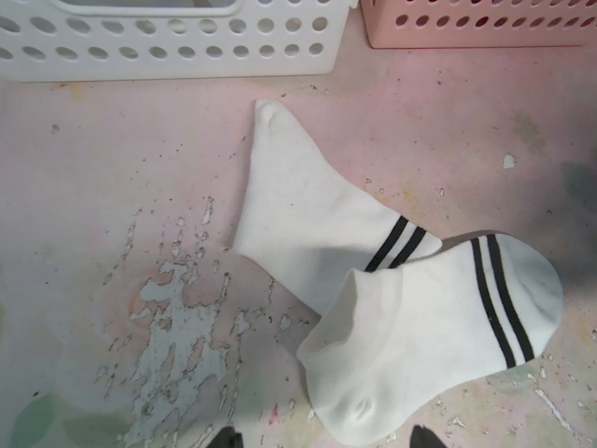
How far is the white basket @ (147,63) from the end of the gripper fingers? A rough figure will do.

Roughly 20 centimeters

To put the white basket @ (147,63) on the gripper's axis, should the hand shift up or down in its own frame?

Up

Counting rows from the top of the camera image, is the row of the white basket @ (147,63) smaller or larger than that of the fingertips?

Smaller

